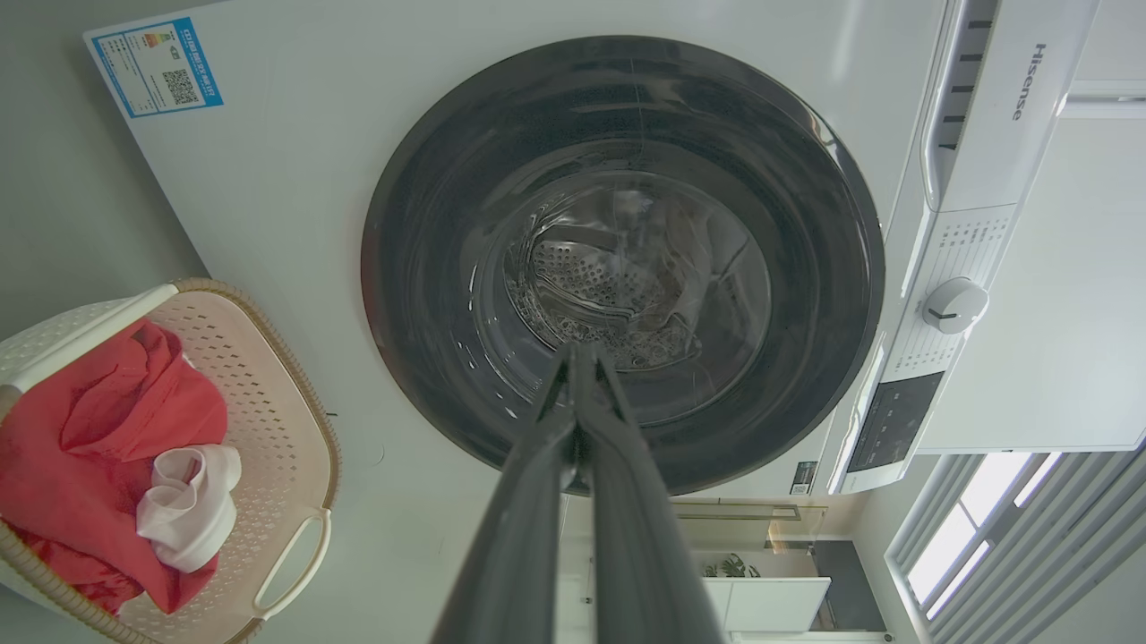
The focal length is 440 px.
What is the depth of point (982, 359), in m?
0.54
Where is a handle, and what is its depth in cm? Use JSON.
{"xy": [264, 611], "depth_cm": 39.8}
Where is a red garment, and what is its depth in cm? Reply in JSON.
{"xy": [125, 405], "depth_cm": 33.9}
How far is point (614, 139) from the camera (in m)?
0.35
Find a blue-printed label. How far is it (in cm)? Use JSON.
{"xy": [153, 56], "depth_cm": 34.6}
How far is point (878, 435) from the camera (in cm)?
55.9
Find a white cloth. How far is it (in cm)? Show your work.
Position in the image: (184, 512)
Opposite edges: (180, 570), (193, 445)
Span in the image = sqrt((193 - 180)^2 + (570 - 445)^2) = 126 px
Physical span ≈ 10.9 cm
Distance from the camera = focal length * physical span / span in the image = 440 * 10.9 / 126 = 38.1 cm
